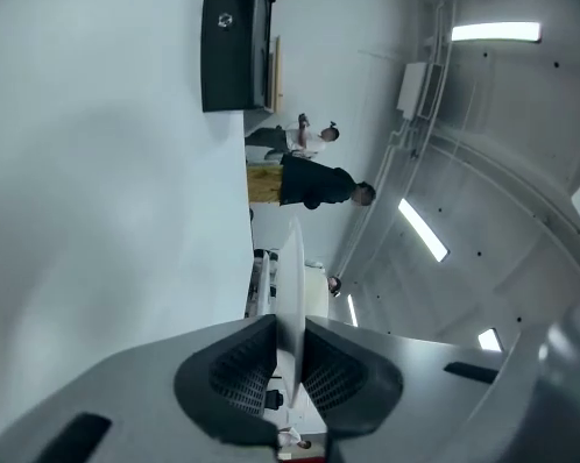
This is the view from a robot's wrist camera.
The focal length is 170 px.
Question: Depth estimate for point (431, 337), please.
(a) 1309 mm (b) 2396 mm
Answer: b

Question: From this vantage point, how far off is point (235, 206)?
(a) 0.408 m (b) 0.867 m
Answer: a

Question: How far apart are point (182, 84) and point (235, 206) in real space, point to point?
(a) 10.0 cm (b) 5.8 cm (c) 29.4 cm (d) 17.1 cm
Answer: c

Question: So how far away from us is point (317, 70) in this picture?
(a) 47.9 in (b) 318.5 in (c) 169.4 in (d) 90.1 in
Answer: d

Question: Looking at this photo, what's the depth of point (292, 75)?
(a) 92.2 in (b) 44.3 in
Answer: a

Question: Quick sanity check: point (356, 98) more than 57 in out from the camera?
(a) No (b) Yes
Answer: b

